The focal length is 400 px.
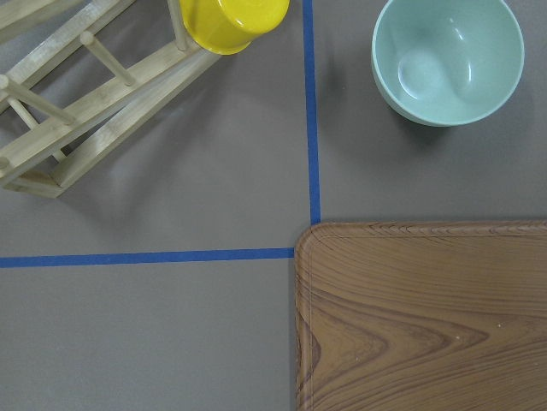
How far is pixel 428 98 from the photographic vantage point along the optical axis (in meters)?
0.397

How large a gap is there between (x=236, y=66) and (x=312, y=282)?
229mm

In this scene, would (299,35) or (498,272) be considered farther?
(299,35)

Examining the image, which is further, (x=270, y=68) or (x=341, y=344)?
(x=270, y=68)

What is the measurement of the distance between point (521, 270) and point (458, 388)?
12.8 centimetres

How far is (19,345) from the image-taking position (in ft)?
1.259

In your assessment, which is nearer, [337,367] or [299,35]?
[337,367]

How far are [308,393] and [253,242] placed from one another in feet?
0.493

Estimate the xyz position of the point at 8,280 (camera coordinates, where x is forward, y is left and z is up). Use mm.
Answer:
(388, 260, -71)

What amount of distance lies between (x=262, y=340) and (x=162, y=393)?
0.355 ft

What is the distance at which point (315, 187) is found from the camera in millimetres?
396

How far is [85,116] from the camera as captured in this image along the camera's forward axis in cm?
31.7

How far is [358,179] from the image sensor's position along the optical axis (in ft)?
1.303

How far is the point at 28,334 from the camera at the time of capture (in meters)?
0.385

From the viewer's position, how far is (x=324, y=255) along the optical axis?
380mm

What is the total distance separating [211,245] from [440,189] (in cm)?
23.4

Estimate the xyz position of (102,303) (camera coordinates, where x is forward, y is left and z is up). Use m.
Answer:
(0.387, 0.166, -0.093)

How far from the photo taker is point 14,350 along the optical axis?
383 mm

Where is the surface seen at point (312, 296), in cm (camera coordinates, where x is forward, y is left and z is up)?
(37.8, -3.7, -8.4)

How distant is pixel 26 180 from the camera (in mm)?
322

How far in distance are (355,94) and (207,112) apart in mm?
150
